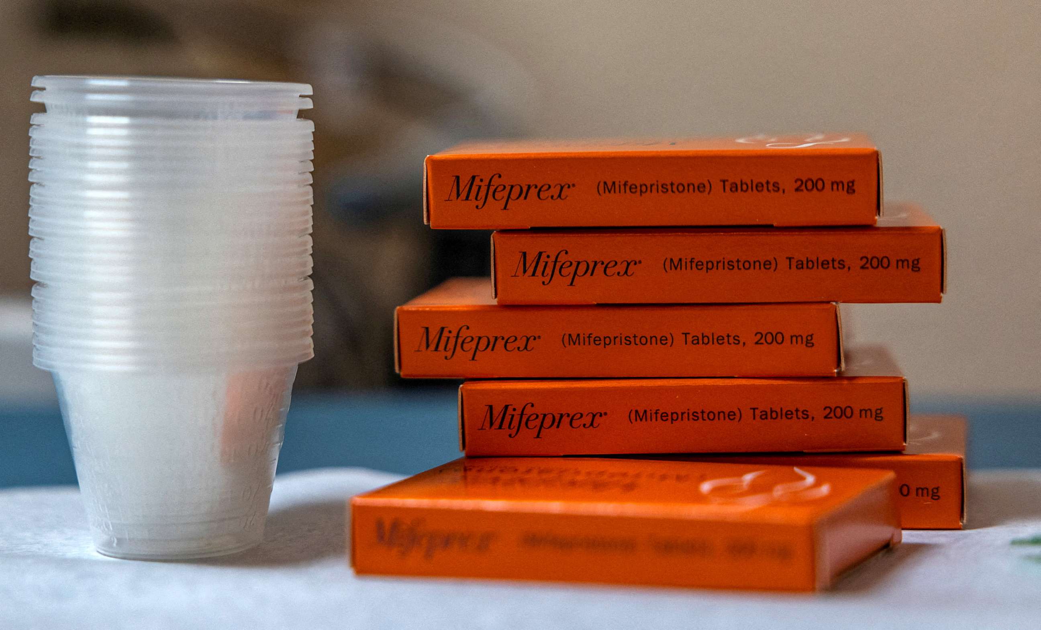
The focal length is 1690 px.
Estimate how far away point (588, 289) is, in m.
0.369
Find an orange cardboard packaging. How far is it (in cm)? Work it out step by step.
Pixel: (629, 524)
Opposite edges: (350, 520), (895, 520)
Size in pixels = 895 − 350 = 545 px
Actual size ≈ 10.3 cm
Depth = focal length × actual size / size in pixels = 1690 × 10.3 / 545 = 31.9 cm
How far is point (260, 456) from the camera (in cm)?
36.0
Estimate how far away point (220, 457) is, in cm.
35.0
